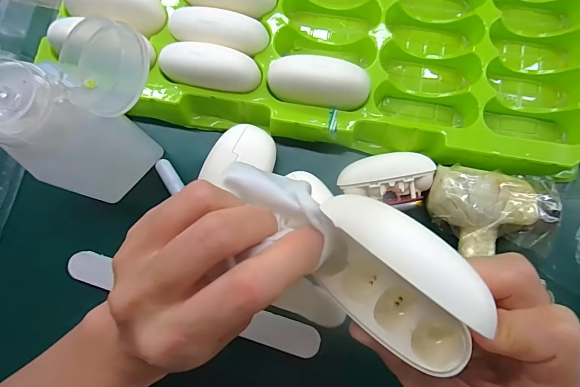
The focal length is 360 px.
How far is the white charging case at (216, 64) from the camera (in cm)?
23.3
